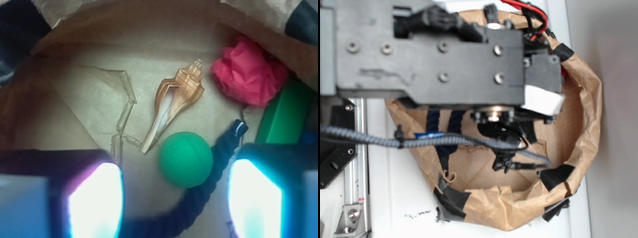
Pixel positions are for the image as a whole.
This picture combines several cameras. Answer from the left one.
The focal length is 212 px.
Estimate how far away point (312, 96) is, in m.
0.170
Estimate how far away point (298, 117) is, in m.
0.168
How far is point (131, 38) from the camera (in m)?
0.184
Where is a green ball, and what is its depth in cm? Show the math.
Position in the image: (186, 160)
Edge pixels: (186, 131), (186, 188)
Size in pixels = 188 - 131 = 57 px
Real size: about 3.9 cm
Distance from the camera = focal length * real size / size in pixels = 212 * 3.9 / 57 = 14.5 cm
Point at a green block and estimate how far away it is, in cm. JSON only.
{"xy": [287, 112], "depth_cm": 16.8}
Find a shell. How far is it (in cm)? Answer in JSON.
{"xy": [175, 100], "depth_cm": 16.8}
